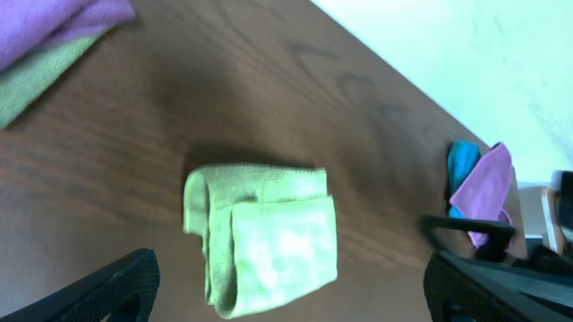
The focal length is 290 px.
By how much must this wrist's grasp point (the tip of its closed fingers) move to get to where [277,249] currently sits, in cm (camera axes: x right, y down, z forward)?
(-0.9, 4.4, 16.2)

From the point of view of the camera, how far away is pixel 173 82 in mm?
272

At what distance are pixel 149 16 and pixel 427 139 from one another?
511 millimetres

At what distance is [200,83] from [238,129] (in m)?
0.059

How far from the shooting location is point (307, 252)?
0.929 ft

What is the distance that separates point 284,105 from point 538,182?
3.859 ft

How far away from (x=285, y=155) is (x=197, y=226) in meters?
0.136

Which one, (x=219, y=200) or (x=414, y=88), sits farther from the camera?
(x=414, y=88)

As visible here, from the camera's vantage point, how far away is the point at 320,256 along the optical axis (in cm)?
29.5

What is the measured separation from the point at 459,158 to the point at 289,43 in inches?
16.87

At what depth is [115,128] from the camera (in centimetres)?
23.3

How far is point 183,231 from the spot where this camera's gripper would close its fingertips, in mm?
181

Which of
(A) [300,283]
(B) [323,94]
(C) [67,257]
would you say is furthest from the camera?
(B) [323,94]

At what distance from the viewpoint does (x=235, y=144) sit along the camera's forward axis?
0.983ft

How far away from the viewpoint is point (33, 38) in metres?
0.167

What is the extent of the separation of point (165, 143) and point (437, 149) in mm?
527

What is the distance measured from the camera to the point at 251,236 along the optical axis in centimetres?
24.1

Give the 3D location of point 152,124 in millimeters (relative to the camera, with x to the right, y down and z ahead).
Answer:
(-118, -32, 252)

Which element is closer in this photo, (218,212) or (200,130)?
(218,212)

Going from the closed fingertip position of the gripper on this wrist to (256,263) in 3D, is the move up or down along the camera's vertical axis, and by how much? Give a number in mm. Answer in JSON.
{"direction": "down", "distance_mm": 50}

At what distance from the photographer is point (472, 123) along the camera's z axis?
2.400 ft

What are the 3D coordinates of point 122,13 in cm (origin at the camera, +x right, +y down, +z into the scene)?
(-12.1, -10.8, 21.0)

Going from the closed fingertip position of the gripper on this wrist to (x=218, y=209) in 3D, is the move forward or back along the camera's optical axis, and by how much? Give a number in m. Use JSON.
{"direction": "forward", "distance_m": 0.134}

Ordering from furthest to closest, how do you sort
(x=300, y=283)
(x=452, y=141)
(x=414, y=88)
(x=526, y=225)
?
(x=526, y=225), (x=452, y=141), (x=414, y=88), (x=300, y=283)

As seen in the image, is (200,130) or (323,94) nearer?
(200,130)

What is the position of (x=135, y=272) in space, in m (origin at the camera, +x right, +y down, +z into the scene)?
(-0.044, 0.032, 0.083)

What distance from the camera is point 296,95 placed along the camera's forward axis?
369 millimetres
